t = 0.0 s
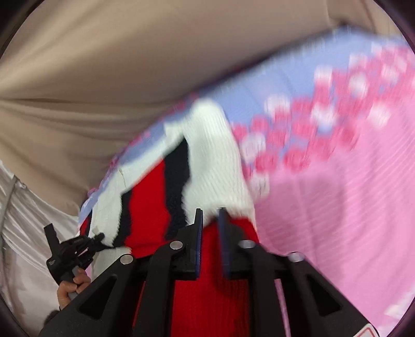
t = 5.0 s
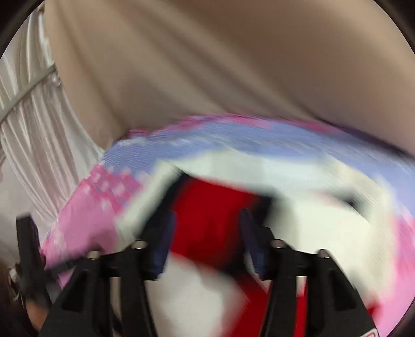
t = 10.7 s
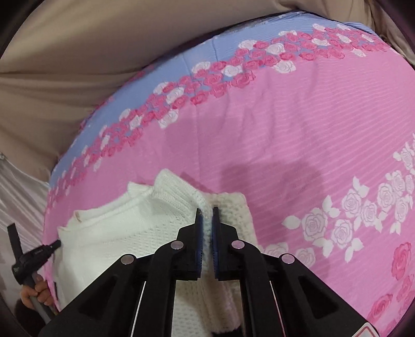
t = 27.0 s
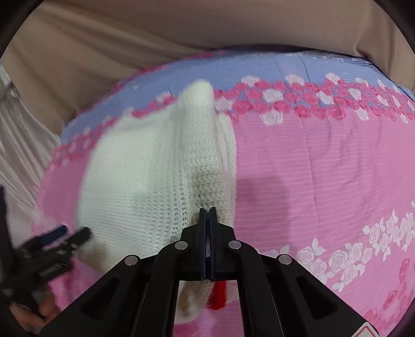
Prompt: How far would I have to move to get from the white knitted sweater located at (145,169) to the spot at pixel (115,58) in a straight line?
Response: That's roughly 48.3cm.

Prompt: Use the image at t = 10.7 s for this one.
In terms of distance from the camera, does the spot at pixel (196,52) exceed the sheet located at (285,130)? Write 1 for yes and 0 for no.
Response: 1

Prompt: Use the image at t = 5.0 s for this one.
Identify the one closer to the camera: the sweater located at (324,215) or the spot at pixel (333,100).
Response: It's the sweater located at (324,215).

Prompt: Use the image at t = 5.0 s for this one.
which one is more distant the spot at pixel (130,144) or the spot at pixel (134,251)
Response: The spot at pixel (130,144) is farther.

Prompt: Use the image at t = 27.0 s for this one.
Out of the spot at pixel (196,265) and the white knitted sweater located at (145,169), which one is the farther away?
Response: The white knitted sweater located at (145,169), it's more distant.

